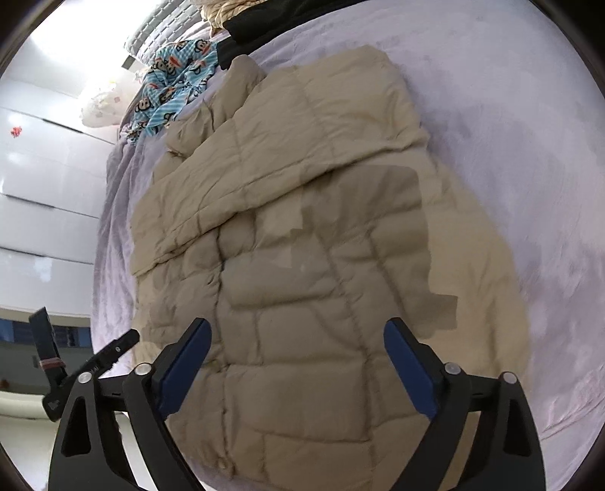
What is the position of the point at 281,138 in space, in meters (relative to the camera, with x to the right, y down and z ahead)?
(-0.015, -0.122, 0.216)

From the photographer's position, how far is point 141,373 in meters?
0.062

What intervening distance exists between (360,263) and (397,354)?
0.092m

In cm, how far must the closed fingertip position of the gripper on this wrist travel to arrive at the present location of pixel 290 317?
6.4

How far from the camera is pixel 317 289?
7.37 inches

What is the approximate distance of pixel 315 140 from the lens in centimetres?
20.0

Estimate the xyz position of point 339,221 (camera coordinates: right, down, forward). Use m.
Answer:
(0.035, -0.030, 0.184)

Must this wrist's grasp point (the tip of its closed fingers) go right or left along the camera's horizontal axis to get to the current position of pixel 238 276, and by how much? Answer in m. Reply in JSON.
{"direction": "left", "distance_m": 0.062}

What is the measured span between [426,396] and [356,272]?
0.390 ft

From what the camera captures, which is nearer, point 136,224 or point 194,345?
point 194,345

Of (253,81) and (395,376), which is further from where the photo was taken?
(253,81)

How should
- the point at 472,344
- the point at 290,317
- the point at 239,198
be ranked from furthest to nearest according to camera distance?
the point at 239,198, the point at 290,317, the point at 472,344

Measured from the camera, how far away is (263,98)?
240 mm

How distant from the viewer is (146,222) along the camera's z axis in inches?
14.69

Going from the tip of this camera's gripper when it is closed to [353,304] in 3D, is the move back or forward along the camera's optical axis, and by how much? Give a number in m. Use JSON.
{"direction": "forward", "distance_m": 0.039}

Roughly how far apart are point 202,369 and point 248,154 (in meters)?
0.251

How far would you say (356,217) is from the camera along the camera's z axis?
0.579ft

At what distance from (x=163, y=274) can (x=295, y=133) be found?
0.285 meters

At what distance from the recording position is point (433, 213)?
0.143m

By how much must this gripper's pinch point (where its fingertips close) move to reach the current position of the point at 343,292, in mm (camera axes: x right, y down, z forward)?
(35, -11, 46)

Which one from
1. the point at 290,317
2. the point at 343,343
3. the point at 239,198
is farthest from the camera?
the point at 239,198

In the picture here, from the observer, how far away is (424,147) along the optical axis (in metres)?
0.146

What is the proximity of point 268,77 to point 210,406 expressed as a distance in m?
0.425

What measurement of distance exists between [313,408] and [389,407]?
6.1 centimetres

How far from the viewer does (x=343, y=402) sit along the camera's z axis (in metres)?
0.148

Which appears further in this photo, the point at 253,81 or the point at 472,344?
the point at 253,81

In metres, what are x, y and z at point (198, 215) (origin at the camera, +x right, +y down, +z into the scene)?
(-0.126, -0.055, 0.279)
